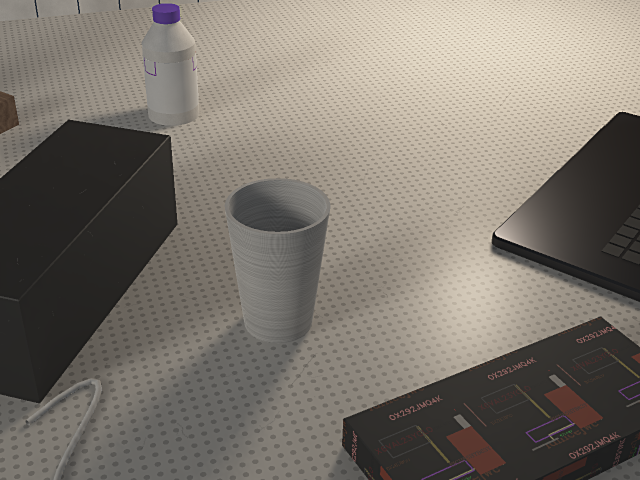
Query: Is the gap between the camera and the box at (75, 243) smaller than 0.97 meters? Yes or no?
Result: yes
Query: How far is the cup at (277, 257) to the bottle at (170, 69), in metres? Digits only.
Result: 0.413
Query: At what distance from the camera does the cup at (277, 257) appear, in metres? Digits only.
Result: 0.672
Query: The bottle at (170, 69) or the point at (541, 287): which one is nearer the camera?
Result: point at (541, 287)
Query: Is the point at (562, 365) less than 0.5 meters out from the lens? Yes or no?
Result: no
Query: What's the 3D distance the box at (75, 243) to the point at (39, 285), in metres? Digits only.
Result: 0.052
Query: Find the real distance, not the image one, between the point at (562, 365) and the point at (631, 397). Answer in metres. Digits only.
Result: 0.053
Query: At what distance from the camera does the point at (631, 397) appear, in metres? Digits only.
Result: 0.647
